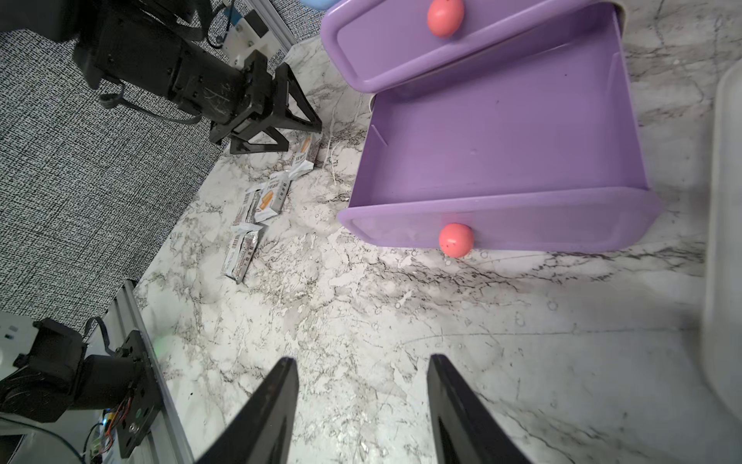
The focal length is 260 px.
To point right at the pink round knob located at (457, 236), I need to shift 6.5 centimetres to the right and 0.1 centimetres up.
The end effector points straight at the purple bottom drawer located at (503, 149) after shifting 12.5 centimetres to the right and 4.1 centimetres up.
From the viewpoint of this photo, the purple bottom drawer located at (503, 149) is 23.2 centimetres away.
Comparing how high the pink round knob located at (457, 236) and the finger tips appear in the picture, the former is higher.
